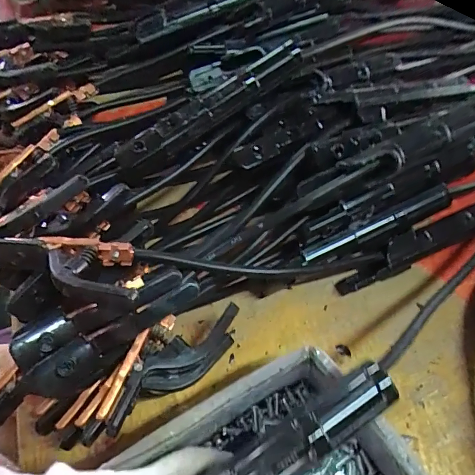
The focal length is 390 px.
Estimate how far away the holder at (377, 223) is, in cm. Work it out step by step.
Edge pixels: (305, 263), (449, 192)
True span: about 14.5 cm
Span in pixels = sqrt((449 - 305)^2 + (263 - 192)^2) = 161 px
Distance from the camera = focal length * true span / span in pixels = 390 * 14.5 / 161 = 35.1 cm
